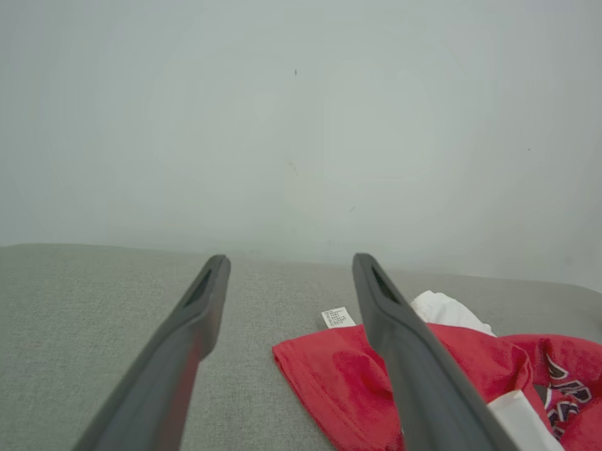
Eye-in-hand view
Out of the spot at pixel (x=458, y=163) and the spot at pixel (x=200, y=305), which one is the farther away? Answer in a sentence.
The spot at pixel (x=458, y=163) is more distant.

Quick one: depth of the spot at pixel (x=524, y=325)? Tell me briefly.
Around 39.7 cm.

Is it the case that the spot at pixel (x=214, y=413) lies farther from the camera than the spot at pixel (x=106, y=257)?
no

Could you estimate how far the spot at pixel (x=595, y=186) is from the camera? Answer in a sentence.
Its depth is about 82.0 cm.

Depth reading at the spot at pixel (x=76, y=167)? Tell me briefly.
Depth: 53.5 cm.

